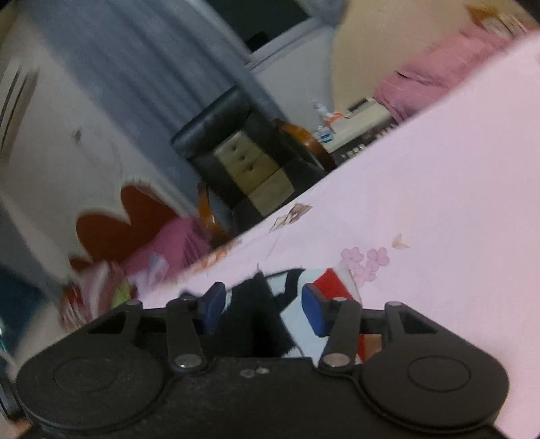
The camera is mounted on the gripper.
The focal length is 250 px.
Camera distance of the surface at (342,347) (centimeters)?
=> 6.2 centimeters
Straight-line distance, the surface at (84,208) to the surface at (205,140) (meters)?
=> 1.205 meters
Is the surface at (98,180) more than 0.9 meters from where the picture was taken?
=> yes
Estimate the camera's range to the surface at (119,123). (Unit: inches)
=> 46.4 inches
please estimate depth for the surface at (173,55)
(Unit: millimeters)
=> 993 millimeters
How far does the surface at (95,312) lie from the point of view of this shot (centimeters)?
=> 130.3 centimeters
